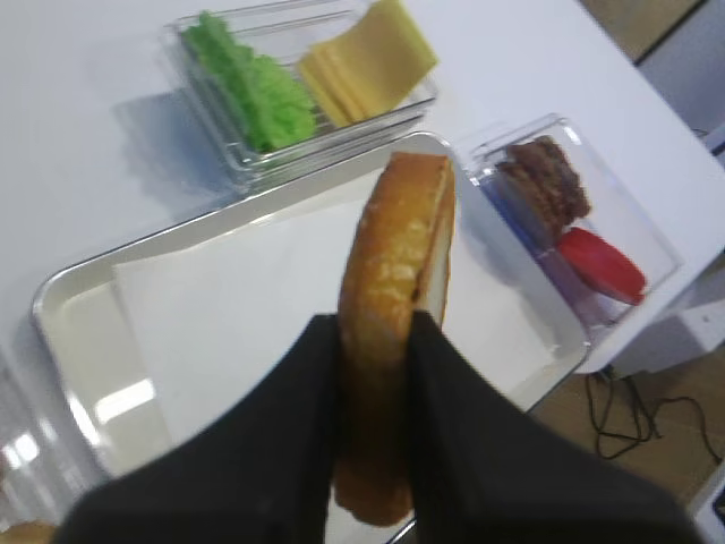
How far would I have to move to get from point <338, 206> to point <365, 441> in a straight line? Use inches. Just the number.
14.8
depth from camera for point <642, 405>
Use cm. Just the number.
140.7
